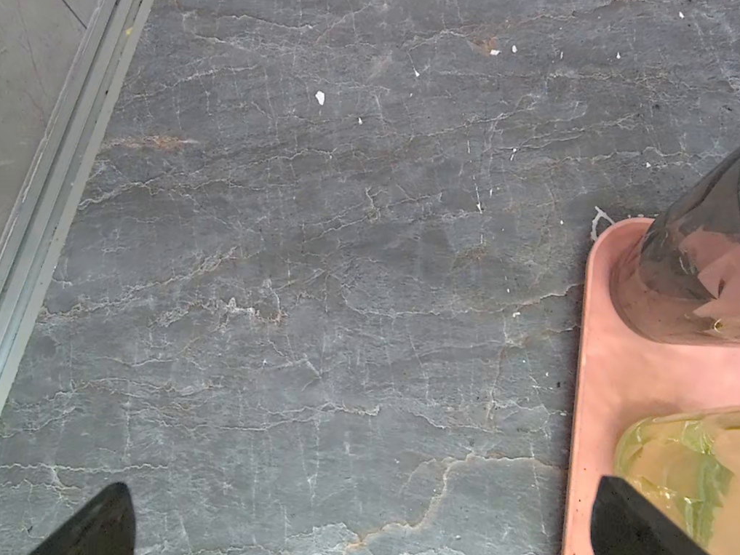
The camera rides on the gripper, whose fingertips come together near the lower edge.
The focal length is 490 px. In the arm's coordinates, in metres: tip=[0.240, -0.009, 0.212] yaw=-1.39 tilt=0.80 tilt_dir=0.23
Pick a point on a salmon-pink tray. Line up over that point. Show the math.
Salmon-pink tray: at (639, 377)
Going straight down, the gripper lands at: (379, 449)
Offset right in the picture ≈ 0.153 m
Offset up in the picture ≈ 0.036 m
Picture right, in the arm's axes = (cos(yaw), sin(yaw)) = (cos(-1.39), sin(-1.39)) = (0.180, -0.984)
Picture up, in the arm's axes = (-sin(yaw), cos(yaw)) = (0.984, 0.180)
Move = offset right · picture right + offset up · picture up = 0.153 · (0.180, -0.984) + 0.036 · (0.984, 0.180) = (0.063, -0.144) m
New position = tip + move = (0.240, -0.009) + (0.063, -0.144) = (0.303, -0.153) m
Length of the move = √(0.063² + (-0.144)²) = 0.157 m
Lined up before the move (within 0.02 m)? 0.157 ≥ 0.02, so no
